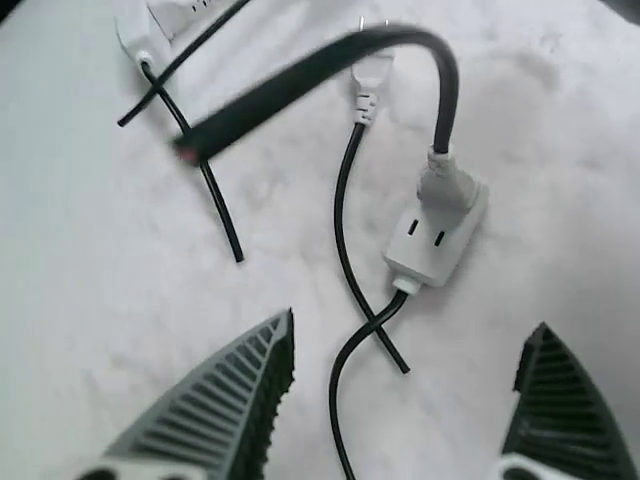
> From the camera's point of view, which is nearer: the point at (523, 311) or the point at (214, 375)? Reply in plain English.
The closer one is the point at (214, 375).
> For the point at (625, 404) and the point at (373, 81), whose distance to the camera is larger? Reply in plain English.
The point at (373, 81) is further away.
> What's the 3D distance the point at (471, 149) to the point at (214, 375) (cm)? Reply in plain English.
My estimate is 14.4 centimetres.
> Tell me the distance between the camera and the point at (164, 382). [cm] Reply in plain English.
Looks like 21.6 centimetres.
> Tell which is farther away: the point at (178, 428) or the point at (471, 149). Reply in plain English.
It would be the point at (471, 149).
> Using depth, how far is the point at (523, 311) from the point at (373, 81) (cm)? Reply in plain English.
They're about 11.8 centimetres apart.
> Report the point-to-point distance between the point at (178, 428) and the point at (625, 404). [cm] Reply in plain English.
About 15.8 centimetres, straight-line.
